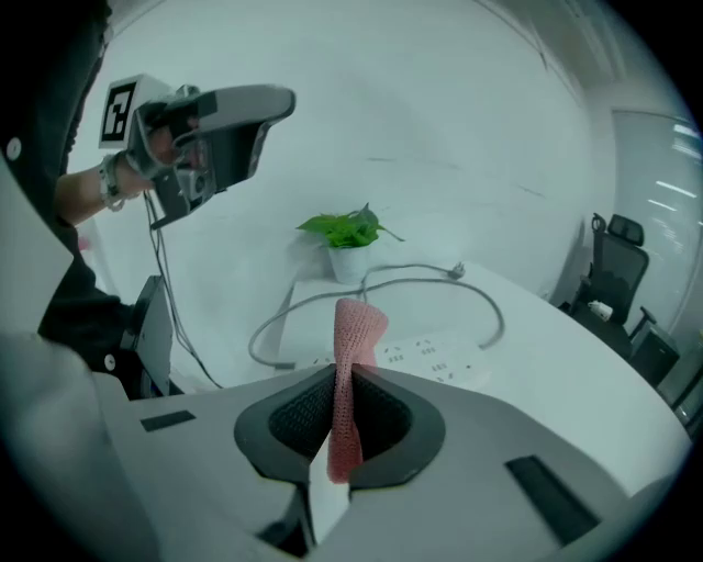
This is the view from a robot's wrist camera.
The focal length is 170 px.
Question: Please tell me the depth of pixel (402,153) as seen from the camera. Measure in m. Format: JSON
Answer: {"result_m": 0.378}

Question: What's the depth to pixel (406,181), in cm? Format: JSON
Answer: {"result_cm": 41.4}

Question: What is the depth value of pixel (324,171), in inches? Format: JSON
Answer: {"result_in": 14.7}

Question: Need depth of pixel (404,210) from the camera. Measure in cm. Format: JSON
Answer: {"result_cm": 44.8}

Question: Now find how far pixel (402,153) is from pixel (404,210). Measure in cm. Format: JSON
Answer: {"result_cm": 16.3}

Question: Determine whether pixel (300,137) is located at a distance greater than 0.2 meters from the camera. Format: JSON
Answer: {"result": true}

